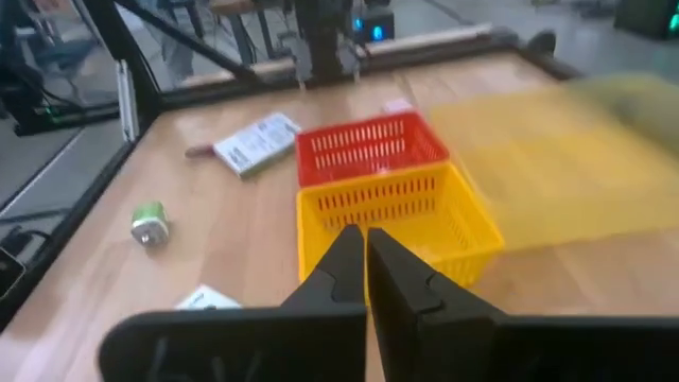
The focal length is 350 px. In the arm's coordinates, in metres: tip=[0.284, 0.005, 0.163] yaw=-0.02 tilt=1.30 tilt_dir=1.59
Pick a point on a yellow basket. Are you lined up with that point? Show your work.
Yellow basket: pixel (418, 202)
Where the gripper would land, going straight down: below the image
Gap right in the image ~ 0.049 m
Gap up in the image ~ 0.202 m
Image right, in the arm's axes = (cos(yaw), sin(yaw)) = (cos(-0.02), sin(-0.02)) = (1.000, -0.020)
Image up, in the arm's axes = (-sin(yaw), cos(yaw)) = (0.020, 1.000)
Move = gap right * image right + gap up * image up = 0.049 * (1.000, -0.020) + 0.202 * (0.020, 1.000) = (0.053, 0.201) m
Goal = tip + move = (0.284, 0.005) + (0.053, 0.201) = (0.337, 0.206) m
Distance to move = sqrt(0.053**2 + 0.201**2) = 0.208 m
Lined up (within 0.02 m)? 0.208 >= 0.02, so no
